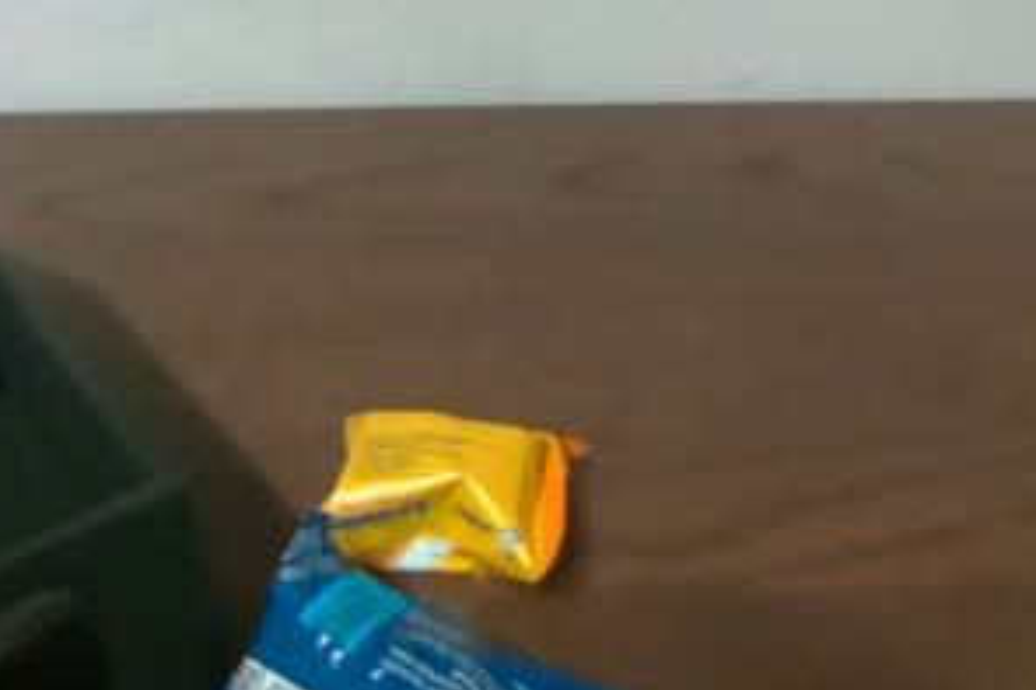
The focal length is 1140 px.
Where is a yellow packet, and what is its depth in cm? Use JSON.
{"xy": [442, 506], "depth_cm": 30.8}
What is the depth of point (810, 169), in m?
0.540
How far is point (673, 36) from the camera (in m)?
0.600
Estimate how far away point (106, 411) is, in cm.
26.6
